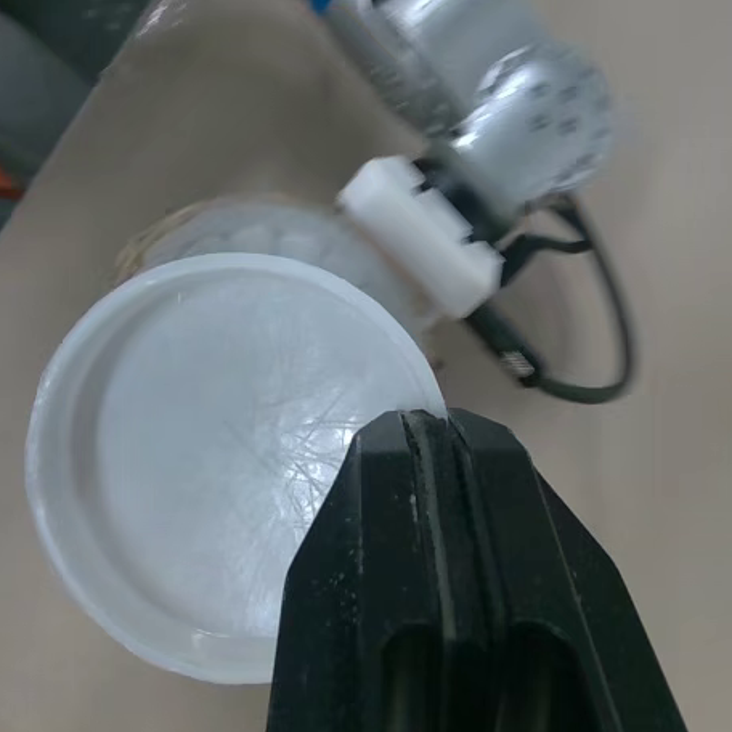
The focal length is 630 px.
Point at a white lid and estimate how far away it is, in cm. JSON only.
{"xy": [204, 400], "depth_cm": 10.8}
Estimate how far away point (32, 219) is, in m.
0.25
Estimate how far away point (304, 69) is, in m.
0.30
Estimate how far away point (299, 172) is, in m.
0.29
